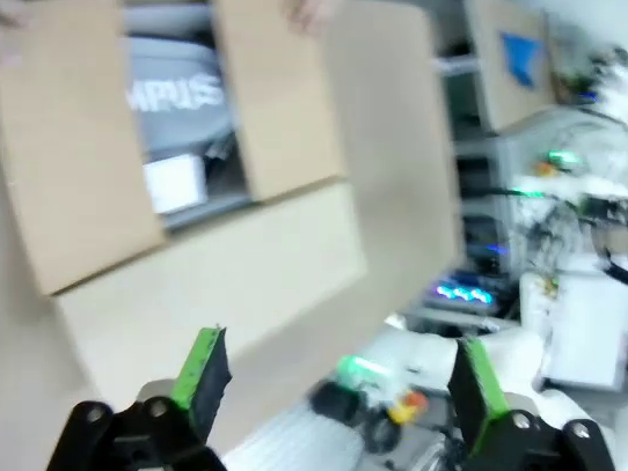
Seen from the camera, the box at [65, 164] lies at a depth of 28.8 cm.
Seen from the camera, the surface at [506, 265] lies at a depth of 166.8 cm.
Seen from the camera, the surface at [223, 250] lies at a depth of 39.8 cm.
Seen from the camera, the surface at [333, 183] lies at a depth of 49.6 cm.
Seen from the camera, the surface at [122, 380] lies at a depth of 32.3 cm.
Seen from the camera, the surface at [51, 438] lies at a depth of 35.8 cm.
